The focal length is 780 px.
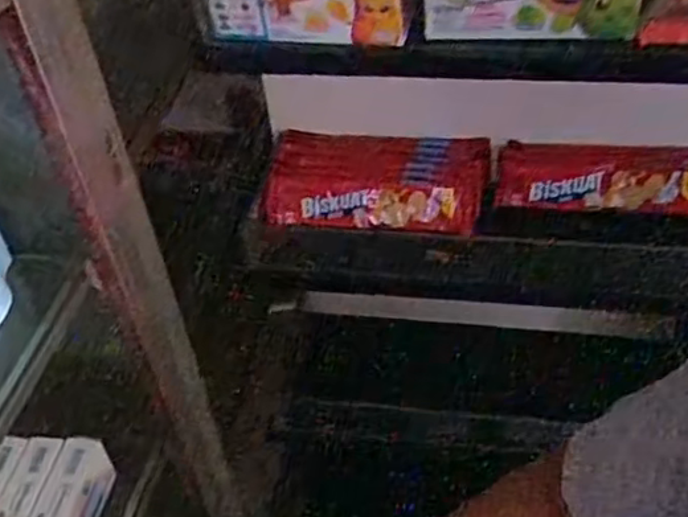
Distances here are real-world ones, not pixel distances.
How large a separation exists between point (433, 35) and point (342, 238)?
0.25m

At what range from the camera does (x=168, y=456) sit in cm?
78.0

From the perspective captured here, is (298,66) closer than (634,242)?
Yes

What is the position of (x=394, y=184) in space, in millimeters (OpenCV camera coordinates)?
(48, -70, 729)

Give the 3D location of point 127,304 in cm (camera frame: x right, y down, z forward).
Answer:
(-19.1, 4.1, 69.1)

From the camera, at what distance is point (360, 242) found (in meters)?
0.74

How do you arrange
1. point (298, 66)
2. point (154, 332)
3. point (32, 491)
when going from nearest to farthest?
point (298, 66), point (32, 491), point (154, 332)

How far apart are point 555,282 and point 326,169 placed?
0.25 metres

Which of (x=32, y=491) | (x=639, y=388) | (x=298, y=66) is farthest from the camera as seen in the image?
(x=639, y=388)

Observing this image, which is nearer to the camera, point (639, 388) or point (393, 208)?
point (393, 208)

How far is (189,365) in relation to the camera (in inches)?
29.80

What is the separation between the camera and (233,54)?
577 millimetres

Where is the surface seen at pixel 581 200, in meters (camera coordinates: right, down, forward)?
(0.225, -0.055, 0.730)

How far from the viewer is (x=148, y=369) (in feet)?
2.41

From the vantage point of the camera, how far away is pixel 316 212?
28.91 inches

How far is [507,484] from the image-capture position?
0.81 meters

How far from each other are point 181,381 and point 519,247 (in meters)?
0.35

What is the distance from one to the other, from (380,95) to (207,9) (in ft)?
0.47

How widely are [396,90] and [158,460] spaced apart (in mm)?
429

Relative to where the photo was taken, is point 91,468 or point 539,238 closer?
point 91,468

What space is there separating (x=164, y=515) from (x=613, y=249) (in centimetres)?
51.6

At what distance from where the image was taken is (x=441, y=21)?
21.27 inches

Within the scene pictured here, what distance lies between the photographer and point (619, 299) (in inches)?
30.39
